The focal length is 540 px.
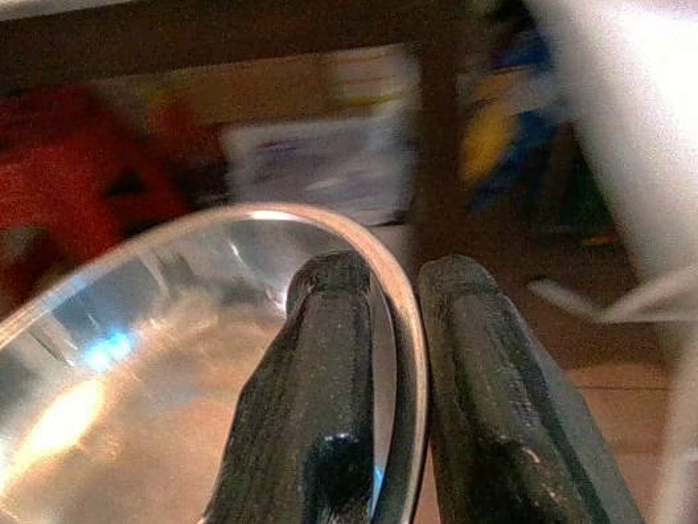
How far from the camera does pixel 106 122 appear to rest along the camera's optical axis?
87.8cm

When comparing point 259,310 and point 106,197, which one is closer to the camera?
point 259,310

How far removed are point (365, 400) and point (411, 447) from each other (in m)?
0.018

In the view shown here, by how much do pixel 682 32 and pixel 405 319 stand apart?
19.0 cm

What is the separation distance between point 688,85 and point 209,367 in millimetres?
186

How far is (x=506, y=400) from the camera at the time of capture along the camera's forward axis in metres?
0.062

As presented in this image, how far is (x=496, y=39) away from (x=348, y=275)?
941mm

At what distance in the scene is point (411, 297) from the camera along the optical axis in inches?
3.98

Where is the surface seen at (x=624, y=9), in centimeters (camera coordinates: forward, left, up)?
(22.9, -11.9, 10.8)

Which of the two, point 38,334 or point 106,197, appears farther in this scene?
point 106,197

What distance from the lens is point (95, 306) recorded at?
0.181 m

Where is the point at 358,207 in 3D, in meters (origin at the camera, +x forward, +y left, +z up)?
(0.875, -0.016, 0.090)

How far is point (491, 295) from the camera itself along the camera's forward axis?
3.16 inches

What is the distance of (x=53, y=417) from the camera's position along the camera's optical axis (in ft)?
0.575

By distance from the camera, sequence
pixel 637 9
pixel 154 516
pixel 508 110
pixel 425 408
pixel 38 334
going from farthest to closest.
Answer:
1. pixel 508 110
2. pixel 637 9
3. pixel 38 334
4. pixel 154 516
5. pixel 425 408

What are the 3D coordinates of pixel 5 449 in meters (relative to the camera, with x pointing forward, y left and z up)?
(0.167, 0.108, -0.059)

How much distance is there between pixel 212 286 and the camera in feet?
0.593

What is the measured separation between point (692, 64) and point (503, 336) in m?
0.177

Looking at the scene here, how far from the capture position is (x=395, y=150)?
37.26 inches

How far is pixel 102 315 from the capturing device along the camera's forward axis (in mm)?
183

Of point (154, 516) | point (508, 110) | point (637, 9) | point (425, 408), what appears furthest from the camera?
point (508, 110)

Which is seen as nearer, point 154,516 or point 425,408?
point 425,408

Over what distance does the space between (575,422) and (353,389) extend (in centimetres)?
2.6
